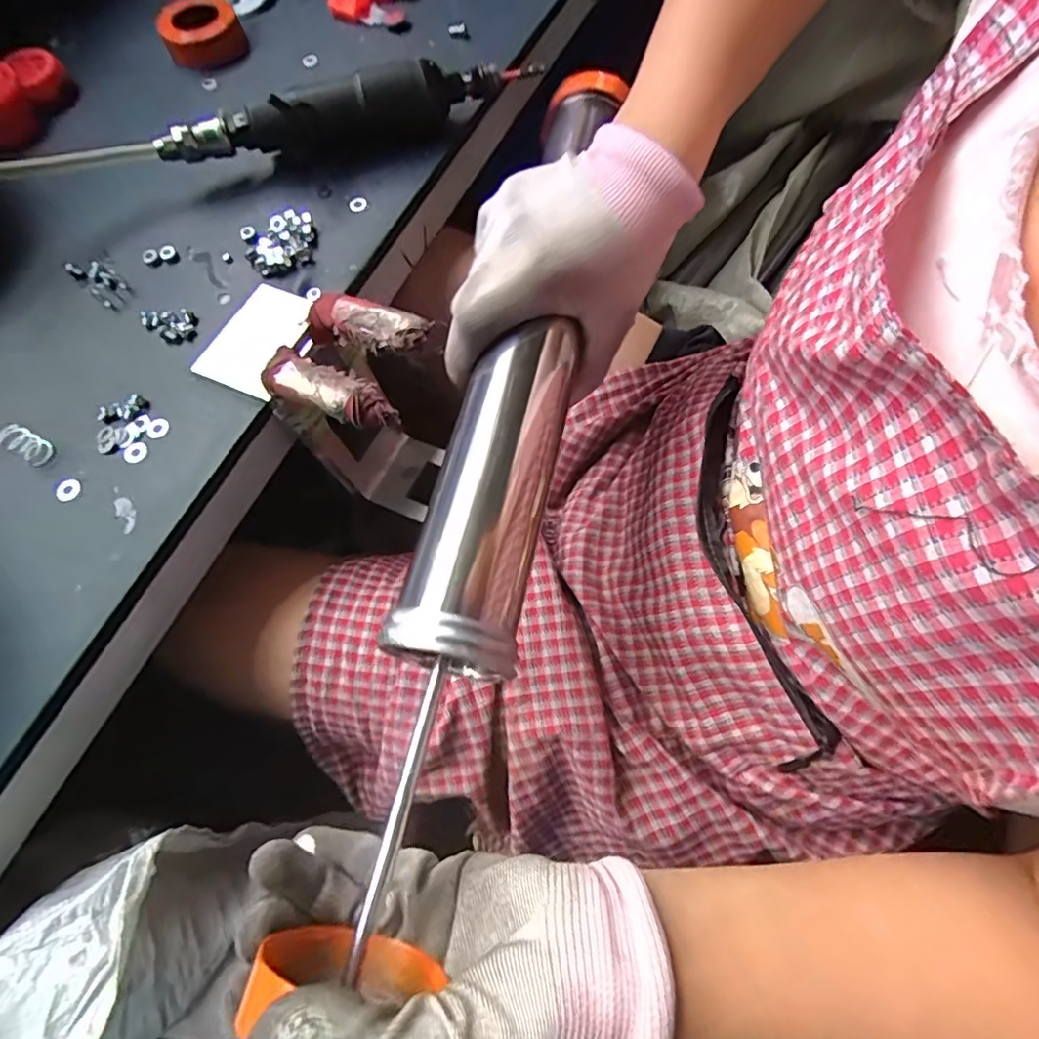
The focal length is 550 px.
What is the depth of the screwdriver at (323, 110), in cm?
39.4
